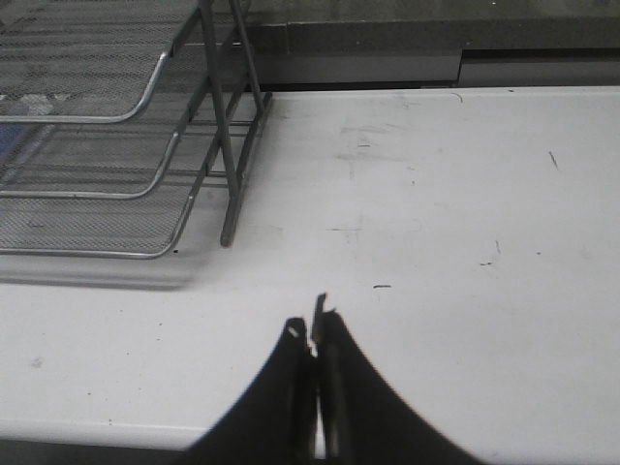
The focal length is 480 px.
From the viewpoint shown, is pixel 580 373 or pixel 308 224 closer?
pixel 580 373

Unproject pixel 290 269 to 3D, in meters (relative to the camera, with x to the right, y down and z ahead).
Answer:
(-0.016, 0.044, 0.438)

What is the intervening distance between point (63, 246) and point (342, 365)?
15.89 inches

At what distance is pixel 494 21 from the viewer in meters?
0.58

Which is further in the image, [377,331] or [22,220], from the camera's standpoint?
[22,220]

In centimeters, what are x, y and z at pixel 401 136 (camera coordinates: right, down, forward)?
(11.5, -10.4, 58.3)

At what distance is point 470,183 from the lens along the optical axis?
51.1cm

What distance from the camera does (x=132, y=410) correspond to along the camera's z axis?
1.140 ft

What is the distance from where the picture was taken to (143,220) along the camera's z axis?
48.7 cm

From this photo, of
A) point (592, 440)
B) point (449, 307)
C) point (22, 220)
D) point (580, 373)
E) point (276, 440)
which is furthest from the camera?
point (22, 220)

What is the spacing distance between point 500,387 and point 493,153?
0.957 feet

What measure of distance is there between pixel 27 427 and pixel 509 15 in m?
0.64

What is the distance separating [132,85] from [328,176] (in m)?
0.23

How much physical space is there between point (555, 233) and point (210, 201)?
1.128 ft

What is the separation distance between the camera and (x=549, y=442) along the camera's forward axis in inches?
12.45

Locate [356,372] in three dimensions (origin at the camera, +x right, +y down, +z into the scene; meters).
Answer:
(0.009, 0.027, 0.085)

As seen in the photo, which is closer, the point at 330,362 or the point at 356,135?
the point at 330,362

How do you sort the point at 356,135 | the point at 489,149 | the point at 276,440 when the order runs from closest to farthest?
the point at 276,440
the point at 489,149
the point at 356,135

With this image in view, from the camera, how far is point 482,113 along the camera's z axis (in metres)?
0.61

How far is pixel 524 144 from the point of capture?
55.4cm

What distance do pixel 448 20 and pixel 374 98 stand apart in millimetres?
129

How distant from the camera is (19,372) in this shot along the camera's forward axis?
1.230ft

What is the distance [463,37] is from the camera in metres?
0.59
